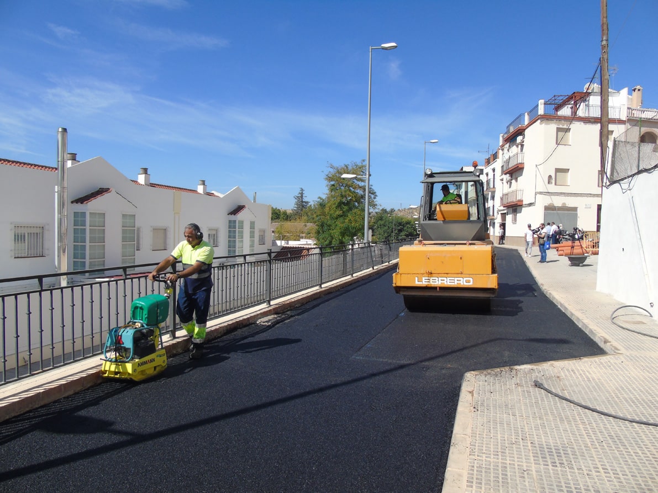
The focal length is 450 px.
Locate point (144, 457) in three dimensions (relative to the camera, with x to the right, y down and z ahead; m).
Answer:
(-1.28, 1.46, 3.11)

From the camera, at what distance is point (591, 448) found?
3172mm

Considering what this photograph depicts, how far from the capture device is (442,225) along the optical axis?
892cm

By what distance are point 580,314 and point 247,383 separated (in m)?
6.23

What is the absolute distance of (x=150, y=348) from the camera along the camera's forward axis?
15.0 ft

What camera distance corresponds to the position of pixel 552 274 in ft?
49.8

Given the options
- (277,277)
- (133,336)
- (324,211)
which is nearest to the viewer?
(133,336)

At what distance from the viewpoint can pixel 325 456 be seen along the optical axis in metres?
3.16

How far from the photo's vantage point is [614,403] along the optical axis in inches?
155

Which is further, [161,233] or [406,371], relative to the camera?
[161,233]

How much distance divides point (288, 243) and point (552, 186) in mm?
33743

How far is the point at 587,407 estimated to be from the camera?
12.6 feet

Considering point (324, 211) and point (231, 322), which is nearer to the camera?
point (231, 322)

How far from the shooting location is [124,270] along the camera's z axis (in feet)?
17.3

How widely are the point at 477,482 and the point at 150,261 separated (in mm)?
19517

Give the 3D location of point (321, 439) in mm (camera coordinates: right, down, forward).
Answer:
(-55, 1468, 3410)

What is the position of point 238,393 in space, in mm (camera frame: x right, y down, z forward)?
(-863, 1408, 4301)

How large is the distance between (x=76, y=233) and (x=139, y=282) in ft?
41.6

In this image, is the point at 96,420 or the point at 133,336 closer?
the point at 96,420

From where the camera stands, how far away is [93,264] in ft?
55.3

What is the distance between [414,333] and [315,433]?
12.2ft

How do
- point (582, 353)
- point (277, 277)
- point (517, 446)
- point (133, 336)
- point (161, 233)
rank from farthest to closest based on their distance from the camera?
point (161, 233), point (277, 277), point (582, 353), point (133, 336), point (517, 446)

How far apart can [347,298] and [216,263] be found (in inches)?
552
